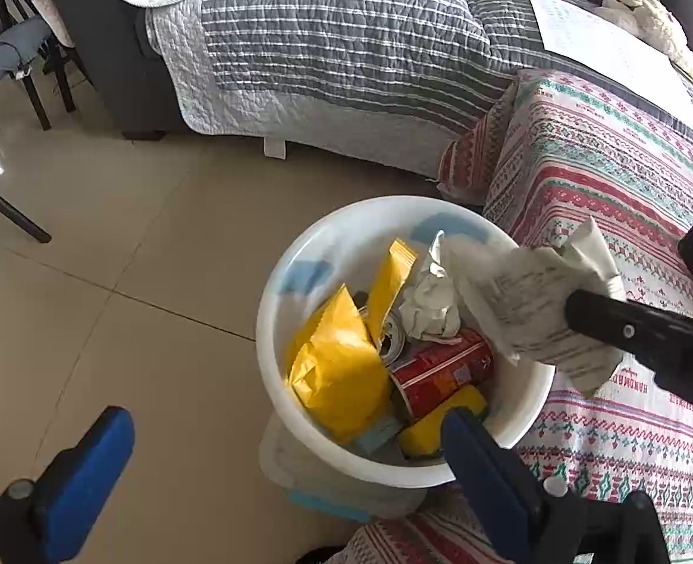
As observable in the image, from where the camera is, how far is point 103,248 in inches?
23.49

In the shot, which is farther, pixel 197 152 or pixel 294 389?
pixel 197 152

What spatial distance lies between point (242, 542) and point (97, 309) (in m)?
0.455

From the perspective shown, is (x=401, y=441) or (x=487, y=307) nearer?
(x=487, y=307)

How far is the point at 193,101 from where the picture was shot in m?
0.573

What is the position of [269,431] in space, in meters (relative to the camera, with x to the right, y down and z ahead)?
(-0.073, 0.148, 0.336)

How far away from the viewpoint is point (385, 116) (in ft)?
1.722

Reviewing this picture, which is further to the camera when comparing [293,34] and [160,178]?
[160,178]

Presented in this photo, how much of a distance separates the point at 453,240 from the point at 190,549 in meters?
0.488

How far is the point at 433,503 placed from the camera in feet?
0.967

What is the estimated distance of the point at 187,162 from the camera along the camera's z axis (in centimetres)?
70.6

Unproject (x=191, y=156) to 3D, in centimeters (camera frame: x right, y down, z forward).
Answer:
(-32.8, -27.9, 71.4)

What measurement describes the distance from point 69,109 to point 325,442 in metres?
1.318

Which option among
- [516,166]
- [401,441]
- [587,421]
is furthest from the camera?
[516,166]

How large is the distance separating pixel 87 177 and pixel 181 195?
314 mm

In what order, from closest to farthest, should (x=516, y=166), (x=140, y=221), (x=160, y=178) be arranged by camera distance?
1. (x=516, y=166)
2. (x=140, y=221)
3. (x=160, y=178)

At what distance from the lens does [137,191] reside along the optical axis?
2.193 feet

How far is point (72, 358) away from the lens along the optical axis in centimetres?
48.3

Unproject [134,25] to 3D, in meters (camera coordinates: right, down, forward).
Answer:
(-0.338, -0.460, 0.441)

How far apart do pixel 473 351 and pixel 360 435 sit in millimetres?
110

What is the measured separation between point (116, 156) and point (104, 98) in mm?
158

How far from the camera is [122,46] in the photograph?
0.486 meters

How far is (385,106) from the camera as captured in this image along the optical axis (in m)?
0.504
